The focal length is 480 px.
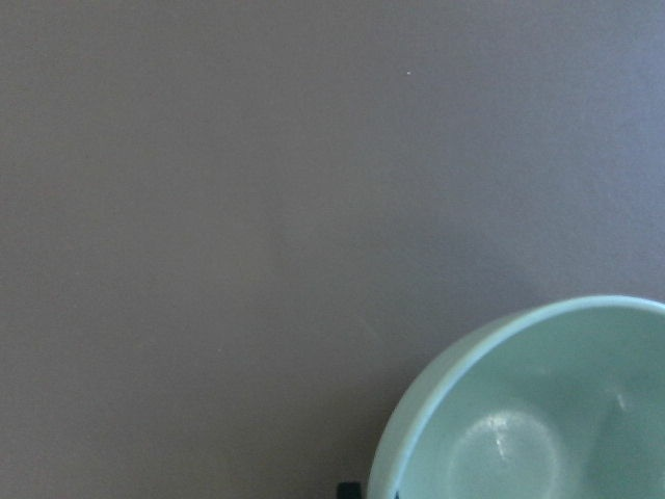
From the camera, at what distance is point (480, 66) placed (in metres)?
0.195

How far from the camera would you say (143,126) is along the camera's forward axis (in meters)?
0.178

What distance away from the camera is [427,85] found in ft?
0.630

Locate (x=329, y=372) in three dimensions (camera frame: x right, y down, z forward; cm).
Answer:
(-0.1, 4.5, 18.2)

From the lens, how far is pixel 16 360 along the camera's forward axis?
16.8 centimetres

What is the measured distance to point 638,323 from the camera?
155 mm

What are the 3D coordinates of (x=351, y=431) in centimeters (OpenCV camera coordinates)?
(0.7, 6.8, 18.2)

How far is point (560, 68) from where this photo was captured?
20.0 cm

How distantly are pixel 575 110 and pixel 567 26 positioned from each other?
0.036 metres

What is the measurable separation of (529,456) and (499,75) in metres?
0.150

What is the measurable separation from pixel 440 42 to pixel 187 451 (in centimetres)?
18.4

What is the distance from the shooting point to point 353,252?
185mm

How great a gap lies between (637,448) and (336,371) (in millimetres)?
111

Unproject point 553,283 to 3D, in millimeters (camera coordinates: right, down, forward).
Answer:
(89, 12, 195)

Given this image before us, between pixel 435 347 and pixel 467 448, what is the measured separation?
3.8 centimetres

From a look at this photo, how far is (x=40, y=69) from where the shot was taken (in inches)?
6.85

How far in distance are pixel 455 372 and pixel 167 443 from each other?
10.5 cm

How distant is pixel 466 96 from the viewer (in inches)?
7.64
